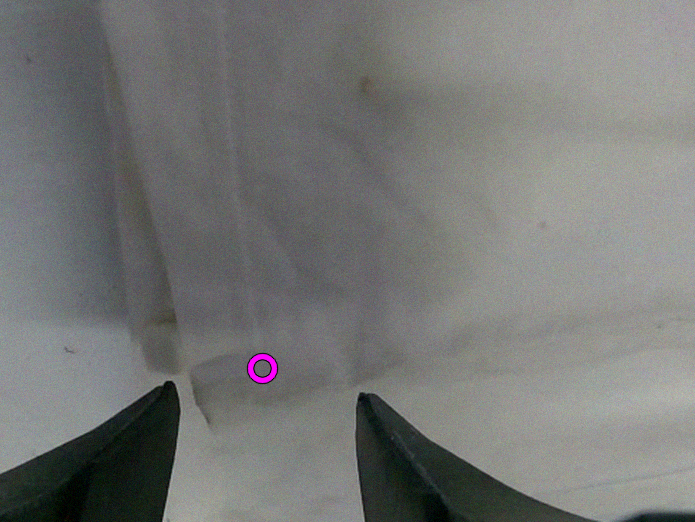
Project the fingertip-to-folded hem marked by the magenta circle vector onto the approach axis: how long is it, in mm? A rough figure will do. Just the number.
22
